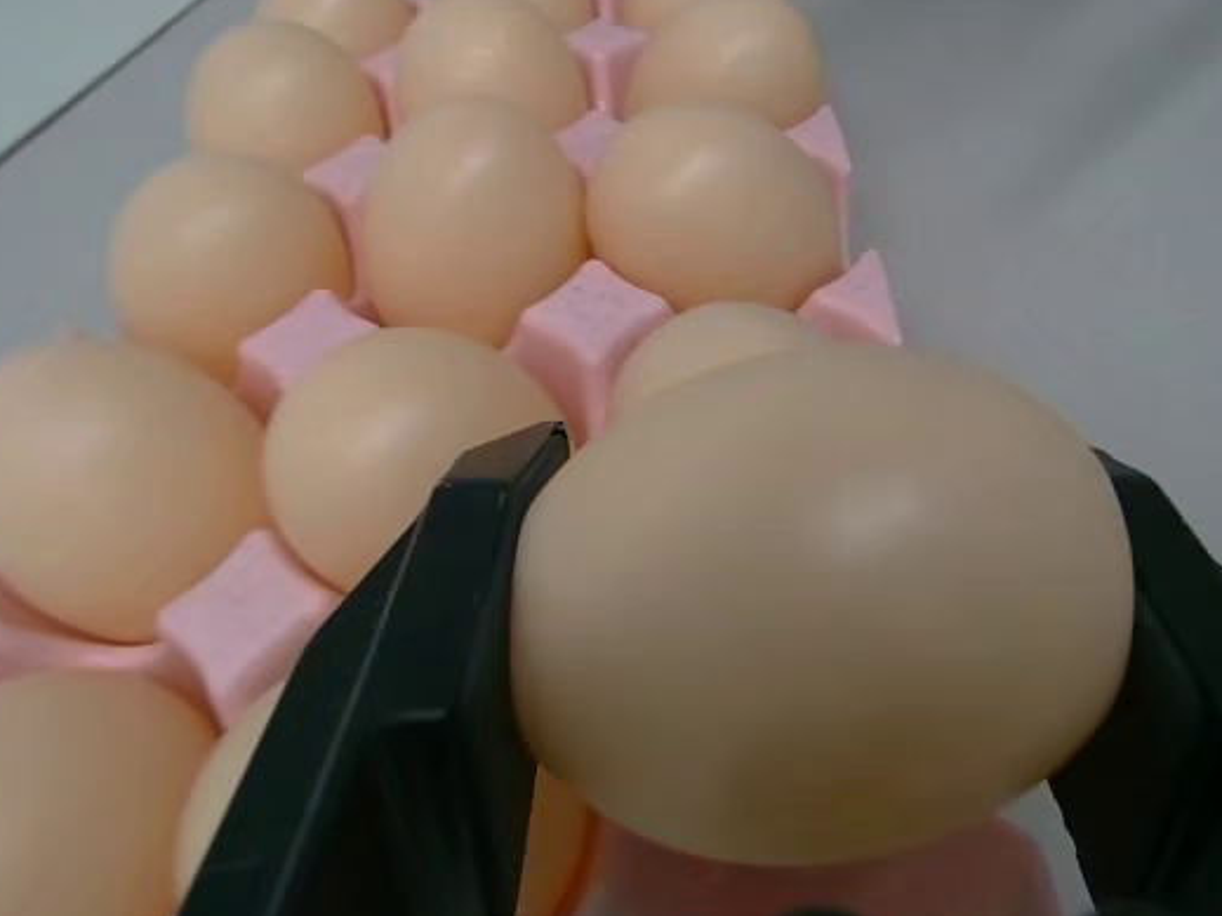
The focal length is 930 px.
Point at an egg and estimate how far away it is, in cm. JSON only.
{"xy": [825, 596], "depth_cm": 6.2}
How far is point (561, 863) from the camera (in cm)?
8.5
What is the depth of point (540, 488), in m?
0.086
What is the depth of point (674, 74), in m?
0.175
